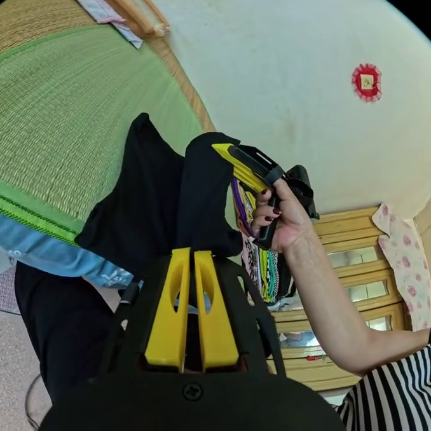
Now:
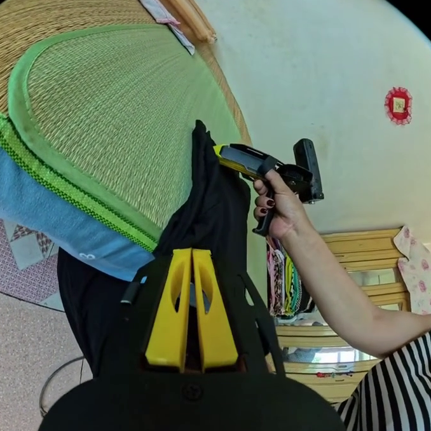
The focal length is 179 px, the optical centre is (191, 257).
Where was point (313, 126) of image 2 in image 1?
[278, 111]
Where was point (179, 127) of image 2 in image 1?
[108, 119]
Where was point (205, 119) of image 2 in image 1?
[149, 110]
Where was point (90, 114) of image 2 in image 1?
[3, 126]
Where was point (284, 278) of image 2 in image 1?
[259, 265]
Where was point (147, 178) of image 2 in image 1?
[58, 171]
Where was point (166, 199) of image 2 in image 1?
[83, 189]
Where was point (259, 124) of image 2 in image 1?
[221, 112]
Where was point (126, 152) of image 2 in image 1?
[36, 151]
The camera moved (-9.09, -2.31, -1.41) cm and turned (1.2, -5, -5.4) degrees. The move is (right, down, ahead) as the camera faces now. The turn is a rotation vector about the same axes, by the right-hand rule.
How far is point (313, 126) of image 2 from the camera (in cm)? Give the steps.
Same point in image 1: (278, 111)
Lens distortion: too large to triangulate
Depth by eye ≈ 91.1 cm
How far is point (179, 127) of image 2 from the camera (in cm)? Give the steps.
Same point in image 1: (108, 119)
Lens distortion: too large to triangulate
Depth by eye ≈ 29.9 cm
